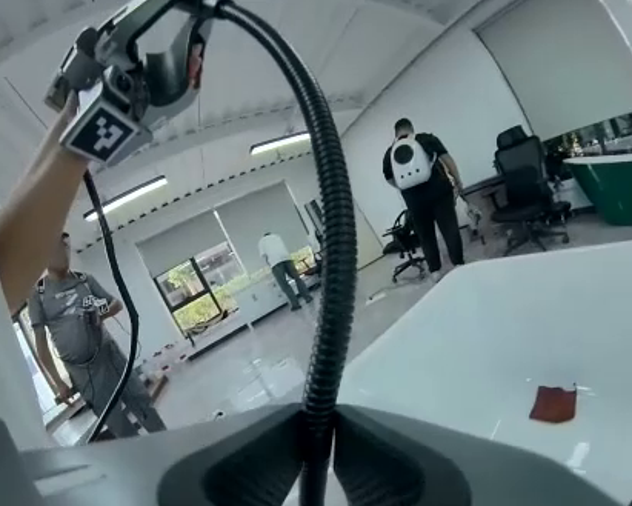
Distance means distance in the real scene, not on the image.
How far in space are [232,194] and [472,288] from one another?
484.8 centimetres

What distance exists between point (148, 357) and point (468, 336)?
525.0 cm

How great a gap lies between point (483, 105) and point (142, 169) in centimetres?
430.7

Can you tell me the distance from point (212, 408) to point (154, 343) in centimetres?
294.2

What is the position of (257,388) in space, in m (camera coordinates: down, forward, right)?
(1.279, 1.938, -0.574)

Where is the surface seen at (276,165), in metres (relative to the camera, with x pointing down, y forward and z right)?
(-1.977, 5.138, -0.887)

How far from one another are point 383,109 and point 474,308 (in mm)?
4027

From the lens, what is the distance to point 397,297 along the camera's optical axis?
244.2 cm

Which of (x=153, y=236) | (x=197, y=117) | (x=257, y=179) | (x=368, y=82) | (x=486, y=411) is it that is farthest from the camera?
(x=257, y=179)

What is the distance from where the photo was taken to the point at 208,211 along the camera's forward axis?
4.691 meters

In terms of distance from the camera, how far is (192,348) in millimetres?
3965

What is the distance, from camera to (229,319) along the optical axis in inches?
174.30

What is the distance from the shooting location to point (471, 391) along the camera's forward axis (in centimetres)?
56.9

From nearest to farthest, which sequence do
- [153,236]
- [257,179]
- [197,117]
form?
1. [197,117]
2. [153,236]
3. [257,179]

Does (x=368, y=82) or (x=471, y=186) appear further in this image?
(x=368, y=82)

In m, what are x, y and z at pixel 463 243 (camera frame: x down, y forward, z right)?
(-0.191, 3.015, 2.108)

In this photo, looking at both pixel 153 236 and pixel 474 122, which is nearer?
pixel 474 122

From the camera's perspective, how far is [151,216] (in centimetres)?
412.2

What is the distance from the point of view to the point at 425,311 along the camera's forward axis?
25.71 inches

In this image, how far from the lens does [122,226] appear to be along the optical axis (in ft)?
12.464

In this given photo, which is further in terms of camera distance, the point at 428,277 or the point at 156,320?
the point at 156,320

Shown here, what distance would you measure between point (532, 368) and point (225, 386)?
272.6cm

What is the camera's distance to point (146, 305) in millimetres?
3917
